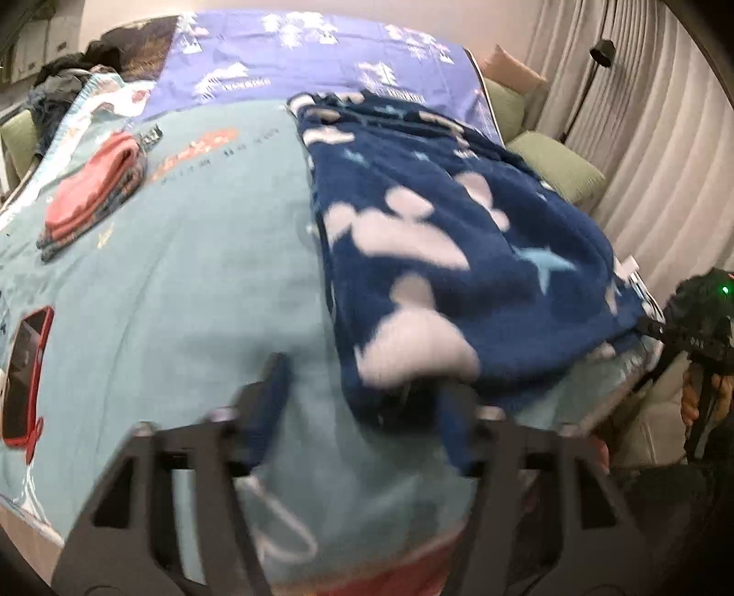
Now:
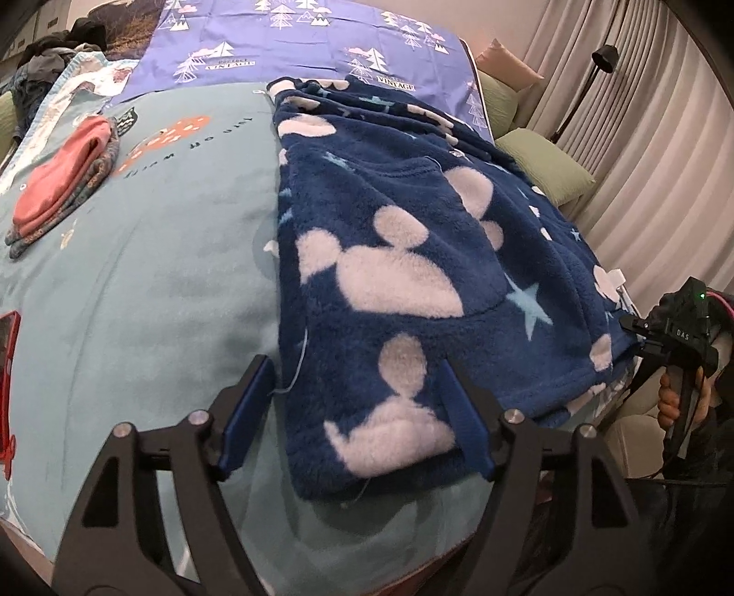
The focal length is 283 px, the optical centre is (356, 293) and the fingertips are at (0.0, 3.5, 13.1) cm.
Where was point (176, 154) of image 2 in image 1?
[211, 161]
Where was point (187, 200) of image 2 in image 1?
[230, 196]
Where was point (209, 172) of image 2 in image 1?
[247, 174]
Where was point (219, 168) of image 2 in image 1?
[255, 170]
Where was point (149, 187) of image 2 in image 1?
[187, 190]
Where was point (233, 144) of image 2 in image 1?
[264, 151]
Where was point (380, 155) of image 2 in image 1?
[396, 155]
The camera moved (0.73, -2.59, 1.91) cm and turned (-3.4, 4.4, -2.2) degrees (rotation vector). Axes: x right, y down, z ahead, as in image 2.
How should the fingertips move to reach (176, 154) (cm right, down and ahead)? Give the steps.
Same point in image 1: (211, 161)
Lens distortion: too large to triangulate
Estimated depth ≈ 21.8 cm
Right of the camera ≈ -18.2 cm
Down from the camera ≈ -14.1 cm
From the fingertips = (right, down, depth) - fingertips = (-18.2, -14.1, 21.8) - (0.0, 3.5, 13.1) = (-18.2, -17.6, 8.7) cm
Between the fingers? no
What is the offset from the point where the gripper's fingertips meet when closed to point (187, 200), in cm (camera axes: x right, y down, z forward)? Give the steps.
Same point in image 1: (230, 196)
Lens distortion: too large to triangulate
Estimated depth ≈ 16.8 cm
Right of the camera ≈ -12.1 cm
Down from the camera ≈ -6.6 cm
From the fingertips = (right, down, depth) - fingertips = (-12.1, -6.6, 16.8) - (0.0, 3.5, 13.1) = (-12.1, -10.1, 3.7) cm
Between the fingers? no
